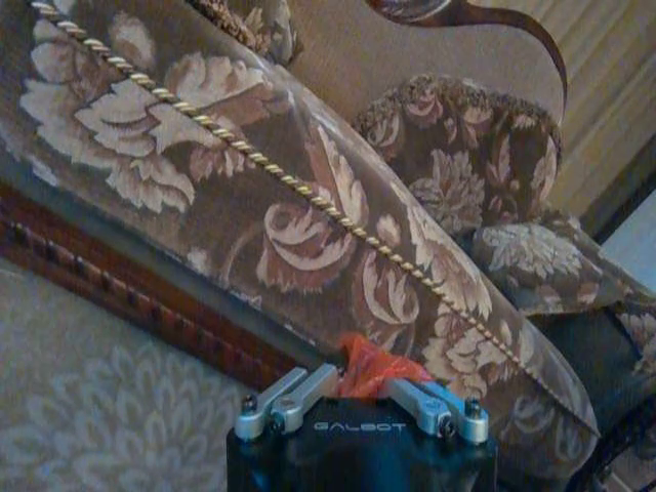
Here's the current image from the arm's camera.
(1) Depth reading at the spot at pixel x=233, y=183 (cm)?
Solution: About 43.8 cm from the camera.
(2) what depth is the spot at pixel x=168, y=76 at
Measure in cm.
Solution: 39.3 cm, roughly.
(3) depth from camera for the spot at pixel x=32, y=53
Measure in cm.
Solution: The spot at pixel x=32, y=53 sits about 35.3 cm away.
